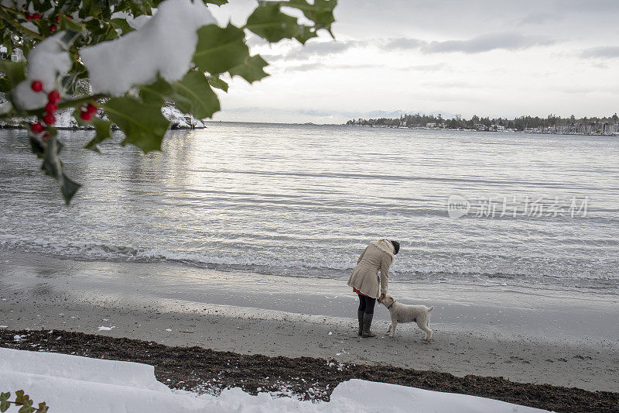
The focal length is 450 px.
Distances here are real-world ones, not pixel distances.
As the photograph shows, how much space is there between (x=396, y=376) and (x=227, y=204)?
52.1 feet

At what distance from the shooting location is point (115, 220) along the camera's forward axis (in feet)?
55.5

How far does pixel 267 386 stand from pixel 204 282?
19.6 feet

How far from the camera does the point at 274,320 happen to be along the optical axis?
29.1 feet

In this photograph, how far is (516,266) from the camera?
1338cm

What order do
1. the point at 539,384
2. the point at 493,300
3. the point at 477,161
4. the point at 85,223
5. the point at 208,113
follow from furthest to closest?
the point at 477,161
the point at 85,223
the point at 493,300
the point at 539,384
the point at 208,113

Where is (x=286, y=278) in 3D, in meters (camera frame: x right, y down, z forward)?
(-0.59, 1.86, 11.49)

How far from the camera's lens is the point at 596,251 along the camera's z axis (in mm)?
15133

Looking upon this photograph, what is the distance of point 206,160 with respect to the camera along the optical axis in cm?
4316

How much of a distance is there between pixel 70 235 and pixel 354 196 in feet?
46.9

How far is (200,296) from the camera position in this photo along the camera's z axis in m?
9.98

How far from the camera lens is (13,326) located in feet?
25.6

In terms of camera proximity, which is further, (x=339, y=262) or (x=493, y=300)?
(x=339, y=262)

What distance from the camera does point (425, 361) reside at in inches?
299

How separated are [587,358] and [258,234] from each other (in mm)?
10341

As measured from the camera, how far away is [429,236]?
52.9ft

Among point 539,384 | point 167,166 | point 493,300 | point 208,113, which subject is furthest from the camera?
point 167,166

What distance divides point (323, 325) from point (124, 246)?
7871mm

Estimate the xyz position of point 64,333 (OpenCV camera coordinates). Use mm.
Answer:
(-3888, 2015, 7066)

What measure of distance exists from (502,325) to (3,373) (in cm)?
872

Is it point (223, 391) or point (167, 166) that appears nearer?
point (223, 391)

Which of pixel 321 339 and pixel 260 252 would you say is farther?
pixel 260 252

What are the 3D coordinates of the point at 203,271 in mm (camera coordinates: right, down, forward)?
(-2831, 1730, 11844)
